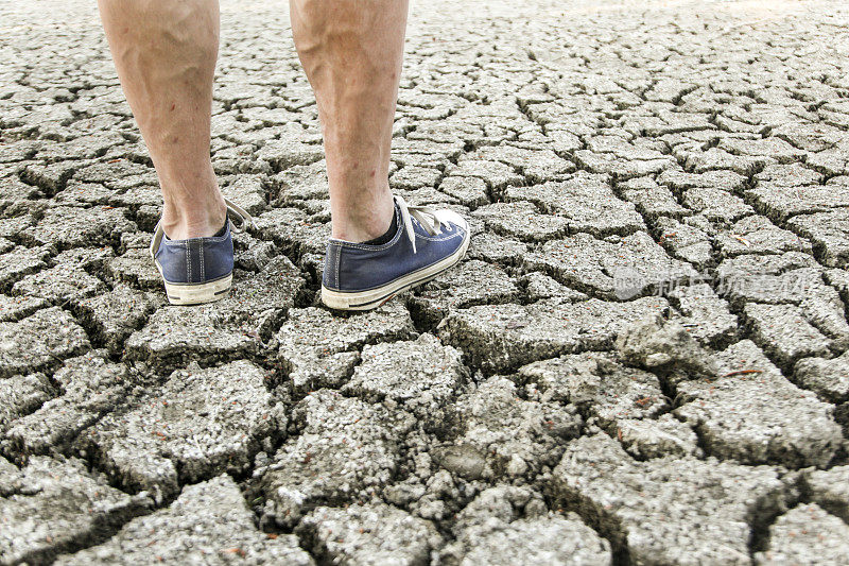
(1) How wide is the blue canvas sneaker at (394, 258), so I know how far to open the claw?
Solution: 4.1 inches.
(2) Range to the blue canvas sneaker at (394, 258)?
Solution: 42.0 inches.
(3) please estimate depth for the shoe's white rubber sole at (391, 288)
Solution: 42.3 inches.
